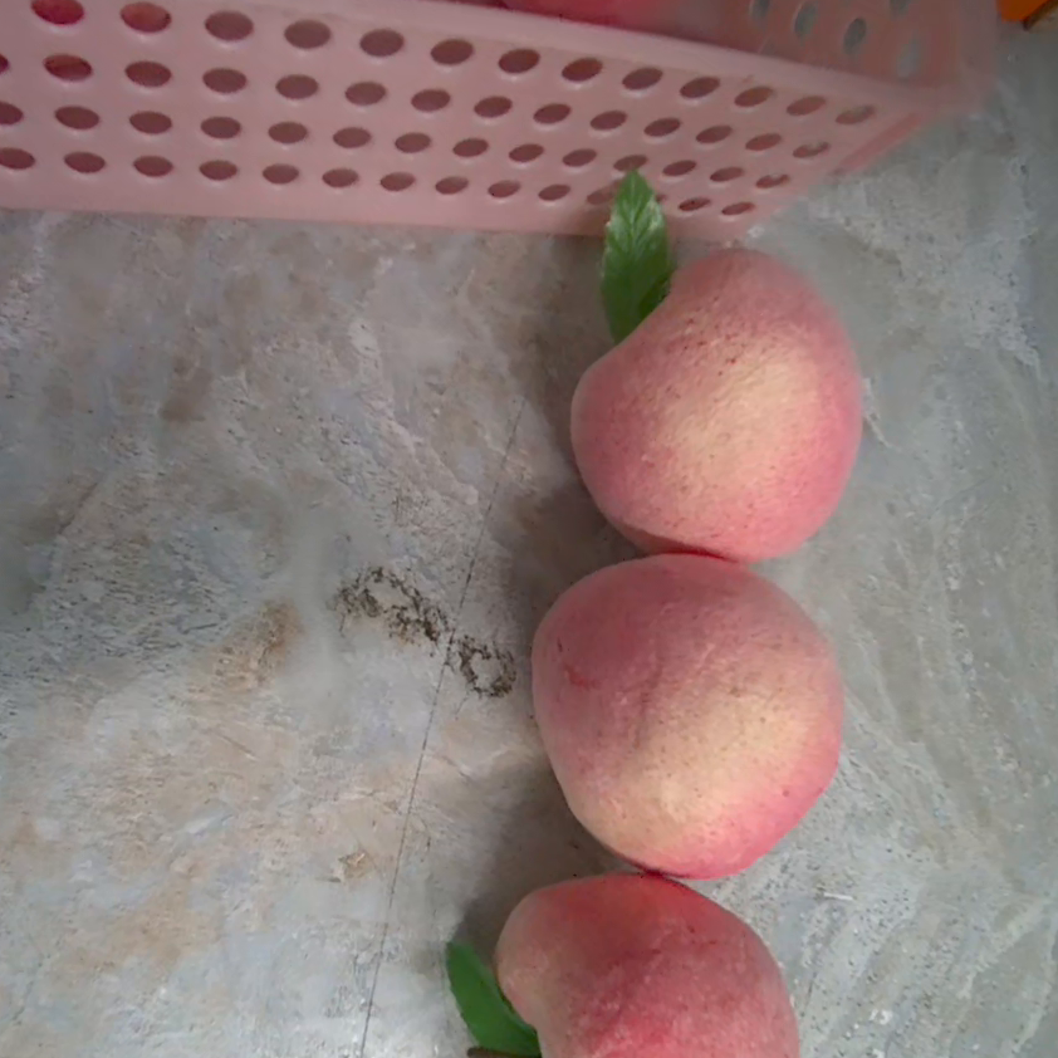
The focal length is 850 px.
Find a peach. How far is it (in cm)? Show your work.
Pixel: (690, 692)
Opposite edges: (566, 591), (797, 822)
Apparent size = √((797 - 566)² + (822 - 591)²) = 327 px
Real size ≈ 7.4 cm
Distance = focal length × real size / apparent size = 850 × 7.4 / 327 = 19.2 cm
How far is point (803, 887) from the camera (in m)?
0.271
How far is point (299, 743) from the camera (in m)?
0.223
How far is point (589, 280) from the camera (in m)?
0.256
